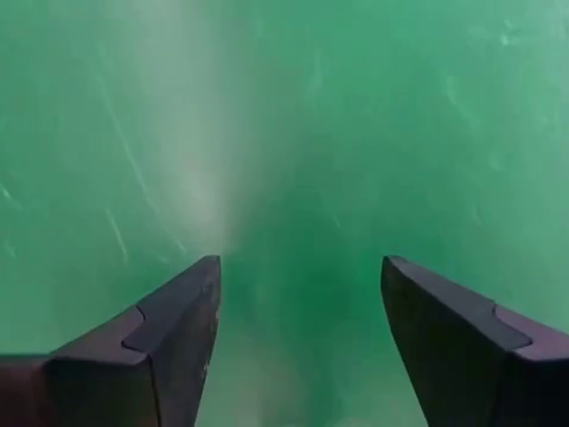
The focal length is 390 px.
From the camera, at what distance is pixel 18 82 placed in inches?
4.90

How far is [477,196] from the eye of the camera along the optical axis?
123 mm

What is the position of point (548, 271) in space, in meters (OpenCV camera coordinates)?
(0.083, 0.018, 0.122)

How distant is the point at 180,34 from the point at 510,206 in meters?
0.119

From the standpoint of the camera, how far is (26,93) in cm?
12.4

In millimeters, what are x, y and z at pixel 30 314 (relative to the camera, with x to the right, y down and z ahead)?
(-83, 33, 123)

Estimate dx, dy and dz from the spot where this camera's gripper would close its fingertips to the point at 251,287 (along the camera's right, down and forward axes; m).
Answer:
(-0.018, 0.005, 0.013)

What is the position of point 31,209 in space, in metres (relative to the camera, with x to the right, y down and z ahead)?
(-0.083, -0.001, 0.124)

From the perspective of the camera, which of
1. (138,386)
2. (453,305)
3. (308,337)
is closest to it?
(138,386)

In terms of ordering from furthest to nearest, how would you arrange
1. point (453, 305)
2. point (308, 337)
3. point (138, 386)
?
1. point (308, 337)
2. point (453, 305)
3. point (138, 386)

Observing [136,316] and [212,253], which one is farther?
[212,253]

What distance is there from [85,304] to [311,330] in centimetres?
7.3

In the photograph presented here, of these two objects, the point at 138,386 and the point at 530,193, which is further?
the point at 530,193

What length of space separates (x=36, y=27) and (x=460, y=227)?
153 mm

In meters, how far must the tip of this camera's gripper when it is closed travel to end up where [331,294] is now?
0.016

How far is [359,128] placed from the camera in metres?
0.124

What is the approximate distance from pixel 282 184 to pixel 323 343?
5.2cm

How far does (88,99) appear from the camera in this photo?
0.408 ft

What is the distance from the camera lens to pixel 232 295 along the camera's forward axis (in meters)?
0.123

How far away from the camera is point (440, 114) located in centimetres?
12.4

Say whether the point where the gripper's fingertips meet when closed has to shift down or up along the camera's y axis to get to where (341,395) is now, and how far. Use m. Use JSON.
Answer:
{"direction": "down", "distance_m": 0.039}

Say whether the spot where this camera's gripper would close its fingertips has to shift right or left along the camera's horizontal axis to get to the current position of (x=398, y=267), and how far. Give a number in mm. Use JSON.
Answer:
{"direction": "right", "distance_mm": 21}

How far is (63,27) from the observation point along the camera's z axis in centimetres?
12.5

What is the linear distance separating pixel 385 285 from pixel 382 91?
61 mm

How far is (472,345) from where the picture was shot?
0.224 feet

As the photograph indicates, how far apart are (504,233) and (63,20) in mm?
159

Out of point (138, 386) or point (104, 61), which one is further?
point (104, 61)
